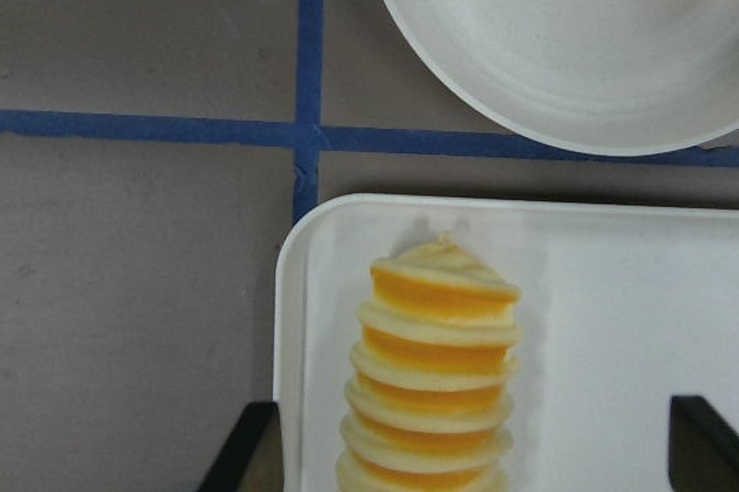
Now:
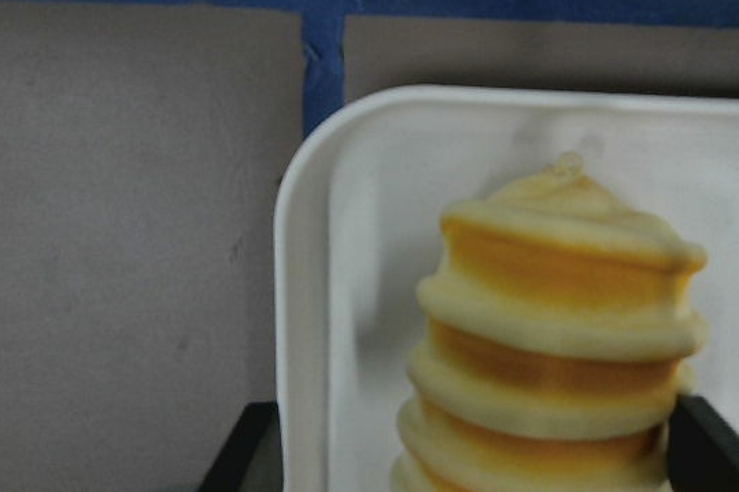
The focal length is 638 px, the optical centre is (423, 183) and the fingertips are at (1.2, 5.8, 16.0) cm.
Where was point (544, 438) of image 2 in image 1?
[420, 389]
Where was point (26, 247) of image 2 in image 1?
[111, 289]
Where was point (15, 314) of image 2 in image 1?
[99, 334]
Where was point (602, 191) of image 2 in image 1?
[462, 253]
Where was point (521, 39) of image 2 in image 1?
[422, 165]
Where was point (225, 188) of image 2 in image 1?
[243, 251]
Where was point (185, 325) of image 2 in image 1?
[213, 338]
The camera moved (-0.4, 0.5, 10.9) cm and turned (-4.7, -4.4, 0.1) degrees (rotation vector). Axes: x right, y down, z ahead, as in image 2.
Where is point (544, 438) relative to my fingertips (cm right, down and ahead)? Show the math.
In image 1: (420, 389)
Lens distortion: small
With the camera's turn undone = (420, 389) rotated by (4.7, 4.4, -0.1) degrees = (469, 333)
Shift in y = 333 - 438 = -105 px
Pixels from centre = 333 - 183 = 150 px
Depth = (focal length * move down - pixels from centre * move ahead) / shift = (638 * 0.5 - 150 * 10.9) / (-105) = (319 - 1635) / (-105) = -1316 / (-105) = 12.5 cm
Right of the camera = (x - centre x) * depth / focal length = (544 - 423) * 12.5 / 638 = 2.4 cm
Down from the camera = (y - centre y) * depth / focal length = (438 - 183) * 12.5 / 638 = 5.0 cm
Offset = (right, down, depth) - fingertips = (2.4, 5.0, 12.5) - (1.2, 5.8, 16.0) = (1.2, -0.8, -3.5) cm
Between the fingers? maybe
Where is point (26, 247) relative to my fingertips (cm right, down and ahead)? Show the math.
In image 1: (111, 289)
Lens distortion: small
With the camera's turn undone = (111, 289) rotated by (4.7, 4.4, -0.1) degrees = (173, 234)
Shift in x = 173 - 26 = 147 px
Pixels from centre = 173 - 423 = -250 px
Depth = (focal length * move right - pixels from centre * move ahead) / shift = (638 * (-0.4) - (-250) * 10.9) / 147 = (-255.2 - (-2725)) / 147 = 2469.8 / 147 = 16.8 cm
Right of the camera = (x - centre x) * depth / focal length = (26 - 423) * 16.8 / 638 = -10.5 cm
Down from the camera = (y - centre y) * depth / focal length = (247 - 183) * 16.8 / 638 = 1.7 cm
Offset = (right, down, depth) - fingertips = (-10.5, 1.7, 16.8) - (1.2, 5.8, 16.0) = (-11.7, -4.1, 0.8) cm
Between the fingers? no
